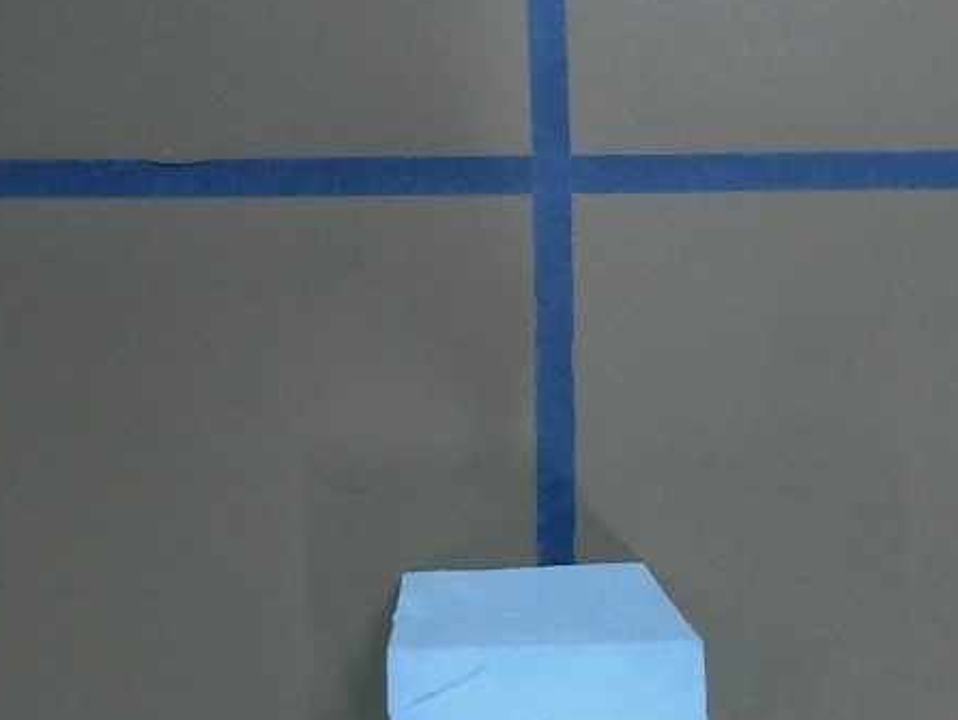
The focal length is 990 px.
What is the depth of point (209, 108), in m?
0.240
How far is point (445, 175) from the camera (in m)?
0.239
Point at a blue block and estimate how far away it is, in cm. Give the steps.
Location: (544, 671)
Edges: (389, 670), (703, 670)
Apparent span = 703 − 389 = 314 px
True span ≈ 5.5 cm
Distance from the camera = focal length × true span ÷ apparent span = 990 × 5.5 ÷ 314 = 17.3 cm
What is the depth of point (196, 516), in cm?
23.5
